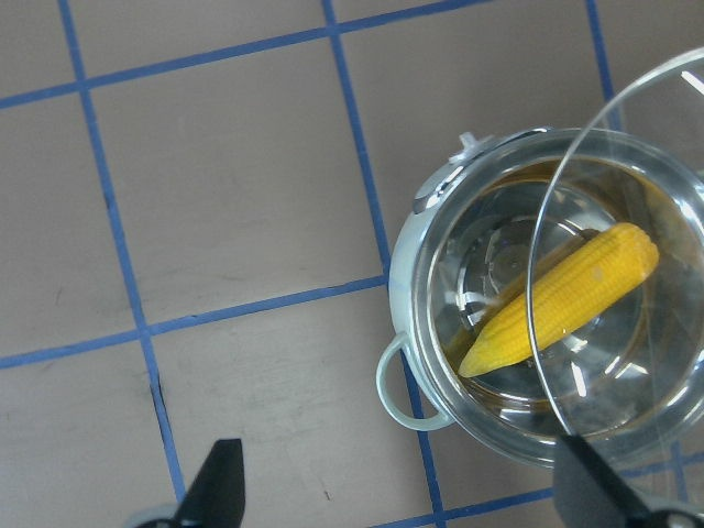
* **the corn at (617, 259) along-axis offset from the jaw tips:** 23.4 cm
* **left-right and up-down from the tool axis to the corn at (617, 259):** right 18.9 cm / up 3.8 cm
